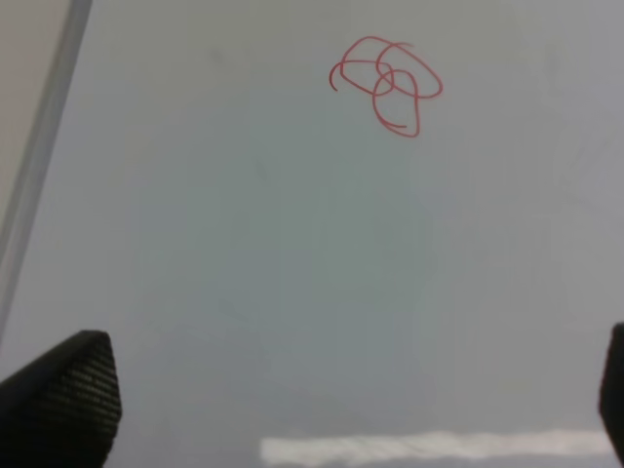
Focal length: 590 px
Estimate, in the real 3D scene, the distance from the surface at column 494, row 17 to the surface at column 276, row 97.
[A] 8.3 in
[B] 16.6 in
A
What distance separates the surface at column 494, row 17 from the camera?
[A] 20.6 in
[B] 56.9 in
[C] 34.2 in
A
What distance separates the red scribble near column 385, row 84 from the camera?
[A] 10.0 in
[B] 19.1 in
B
